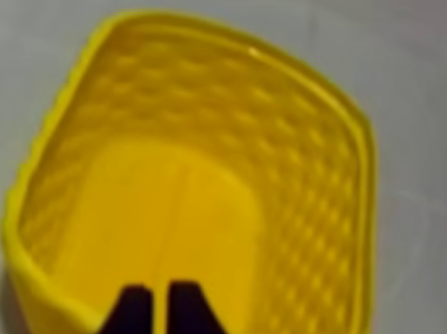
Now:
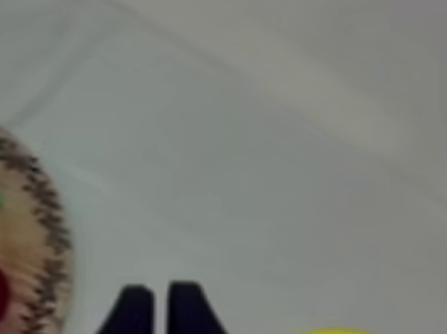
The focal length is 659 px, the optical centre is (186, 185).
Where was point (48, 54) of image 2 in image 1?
out of view
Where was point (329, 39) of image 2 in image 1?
out of view
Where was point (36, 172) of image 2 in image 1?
out of view
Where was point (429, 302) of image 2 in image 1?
hidden
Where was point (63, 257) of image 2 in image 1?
out of view
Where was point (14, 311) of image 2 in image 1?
out of view
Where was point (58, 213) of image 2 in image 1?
out of view
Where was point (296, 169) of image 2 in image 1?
out of view
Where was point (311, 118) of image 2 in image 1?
out of view
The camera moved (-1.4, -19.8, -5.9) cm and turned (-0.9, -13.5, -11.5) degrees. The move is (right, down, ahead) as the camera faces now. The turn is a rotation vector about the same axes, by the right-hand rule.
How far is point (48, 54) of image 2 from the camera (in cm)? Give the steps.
Match in image 1: out of view, so can't triangulate
Depth by eye ~ 62.5 cm
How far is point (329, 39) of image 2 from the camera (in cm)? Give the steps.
Match in image 1: out of view, so can't triangulate
Depth by eye ~ 60.5 cm
